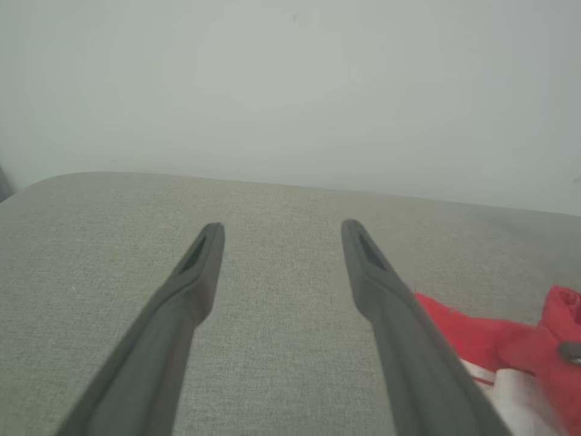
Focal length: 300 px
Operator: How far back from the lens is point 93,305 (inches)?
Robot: 10.4
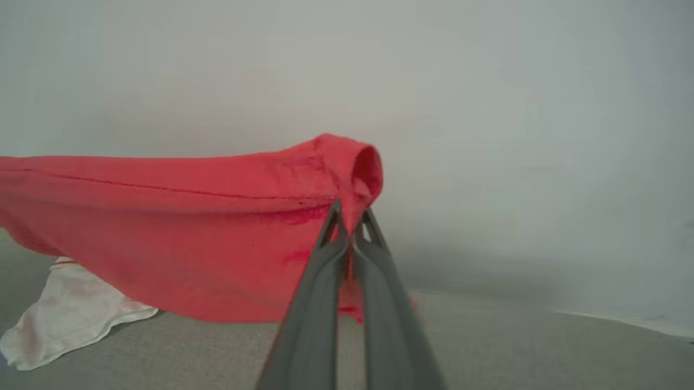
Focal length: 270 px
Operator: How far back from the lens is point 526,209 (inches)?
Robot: 12.3
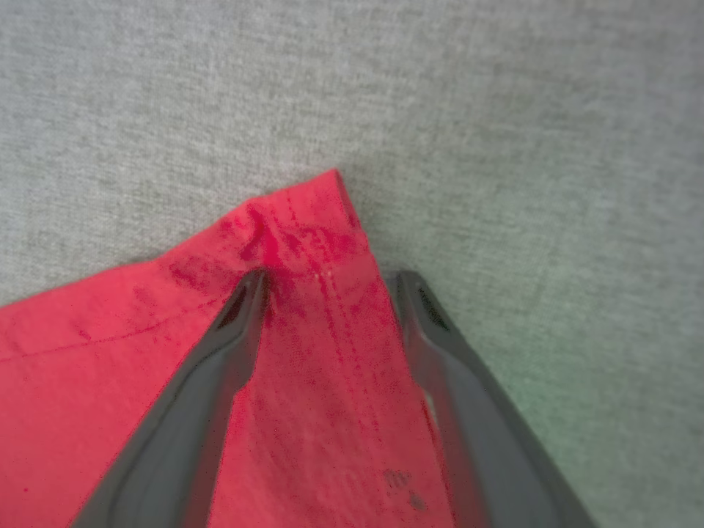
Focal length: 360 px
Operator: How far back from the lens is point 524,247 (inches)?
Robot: 3.5
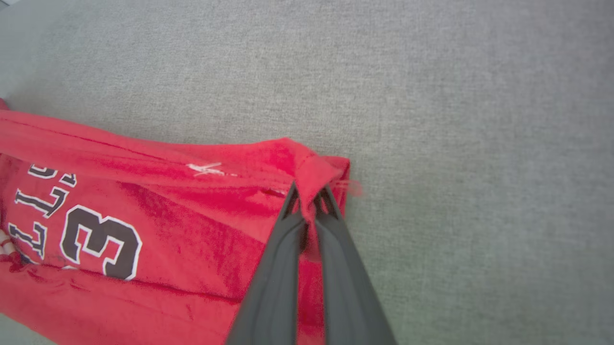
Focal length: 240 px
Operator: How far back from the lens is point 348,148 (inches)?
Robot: 5.8
